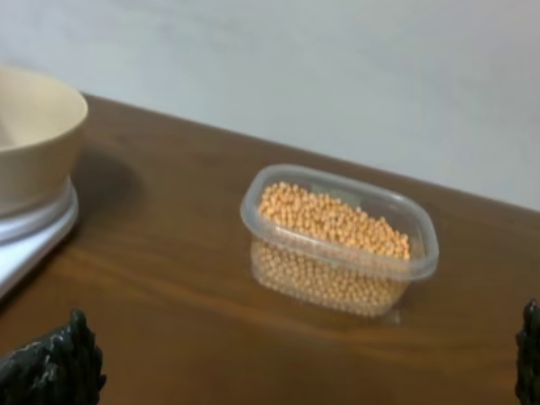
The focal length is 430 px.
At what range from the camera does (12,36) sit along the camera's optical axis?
0.603 m

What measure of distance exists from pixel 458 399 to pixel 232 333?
168 millimetres

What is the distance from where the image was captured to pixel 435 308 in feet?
1.216

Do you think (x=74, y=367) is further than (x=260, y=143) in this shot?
No

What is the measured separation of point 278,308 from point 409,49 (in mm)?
385

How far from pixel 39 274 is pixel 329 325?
0.728ft

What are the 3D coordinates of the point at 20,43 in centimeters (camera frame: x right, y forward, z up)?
(-34.3, 60.8, 21.9)

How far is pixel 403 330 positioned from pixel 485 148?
363 mm

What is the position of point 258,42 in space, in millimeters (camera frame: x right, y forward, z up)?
(-14, 558, 209)

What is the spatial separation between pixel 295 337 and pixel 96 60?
1.594 ft

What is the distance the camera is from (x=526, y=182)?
0.601 m

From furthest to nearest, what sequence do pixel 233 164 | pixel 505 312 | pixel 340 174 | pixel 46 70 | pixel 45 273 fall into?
pixel 46 70, pixel 340 174, pixel 233 164, pixel 505 312, pixel 45 273

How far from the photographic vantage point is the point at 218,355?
0.958 feet

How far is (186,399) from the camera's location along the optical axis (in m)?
0.262

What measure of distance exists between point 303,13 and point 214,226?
0.983 feet

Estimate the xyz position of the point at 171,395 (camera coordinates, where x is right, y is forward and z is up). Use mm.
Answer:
(-60, 263, -117)

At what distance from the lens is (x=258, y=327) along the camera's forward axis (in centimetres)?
31.9

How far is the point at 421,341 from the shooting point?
0.334 metres

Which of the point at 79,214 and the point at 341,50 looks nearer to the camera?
the point at 79,214

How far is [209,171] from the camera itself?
511 millimetres

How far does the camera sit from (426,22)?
1.698 feet

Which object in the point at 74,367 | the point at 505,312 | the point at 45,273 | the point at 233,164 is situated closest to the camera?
the point at 74,367

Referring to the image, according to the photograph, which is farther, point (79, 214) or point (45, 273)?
point (79, 214)
